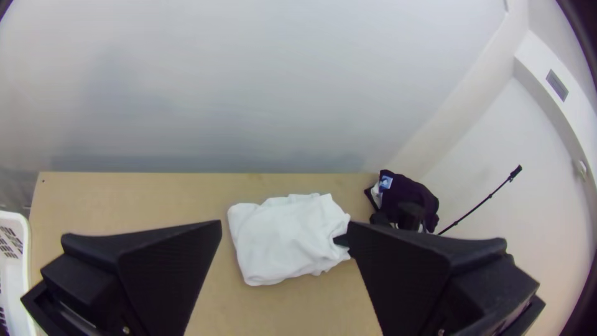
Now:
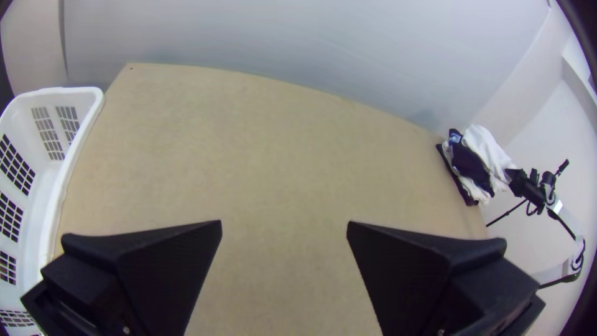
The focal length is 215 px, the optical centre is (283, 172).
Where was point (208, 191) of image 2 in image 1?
hidden
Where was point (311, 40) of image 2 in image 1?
[212, 111]
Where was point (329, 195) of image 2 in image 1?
[233, 306]
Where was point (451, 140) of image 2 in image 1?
[381, 185]
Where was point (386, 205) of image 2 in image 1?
[295, 296]
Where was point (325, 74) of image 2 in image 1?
[234, 141]
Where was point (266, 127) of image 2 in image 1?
hidden
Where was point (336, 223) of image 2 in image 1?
[242, 330]
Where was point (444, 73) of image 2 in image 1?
[373, 110]
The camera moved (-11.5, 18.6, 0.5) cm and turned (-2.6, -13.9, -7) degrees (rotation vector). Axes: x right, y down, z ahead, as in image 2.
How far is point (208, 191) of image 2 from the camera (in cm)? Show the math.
In image 1: hidden, so can't triangulate
Depth by eye ≈ 28.4 cm
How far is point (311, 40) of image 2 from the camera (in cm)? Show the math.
In image 1: (212, 111)
Lens distortion: too large to triangulate
Depth by eye ≈ 52.8 cm
